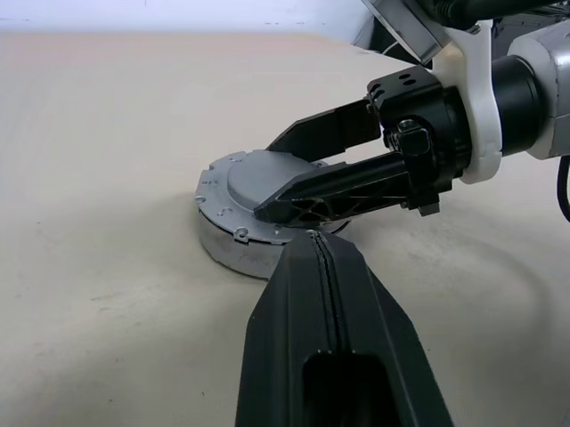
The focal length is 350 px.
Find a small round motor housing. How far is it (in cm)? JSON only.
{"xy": [240, 180], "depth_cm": 19.8}
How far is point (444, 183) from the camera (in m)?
0.163
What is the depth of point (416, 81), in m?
0.157
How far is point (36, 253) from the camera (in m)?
0.189
